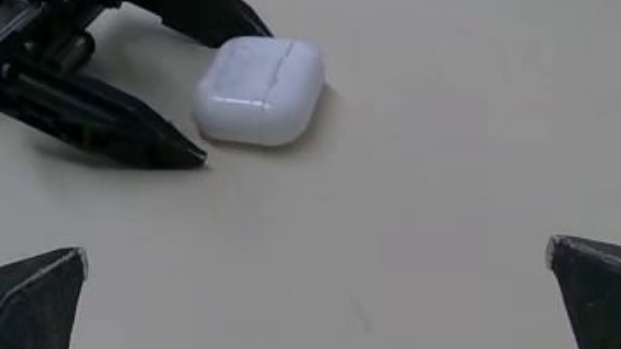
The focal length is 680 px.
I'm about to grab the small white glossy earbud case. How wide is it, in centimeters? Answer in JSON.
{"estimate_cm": 4.5}
